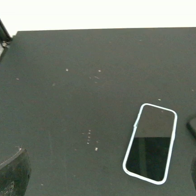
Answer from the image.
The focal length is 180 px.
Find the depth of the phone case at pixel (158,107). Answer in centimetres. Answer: 36.7 centimetres
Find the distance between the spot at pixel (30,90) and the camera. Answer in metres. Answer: 0.437 metres
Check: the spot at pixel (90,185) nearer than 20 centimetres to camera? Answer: no
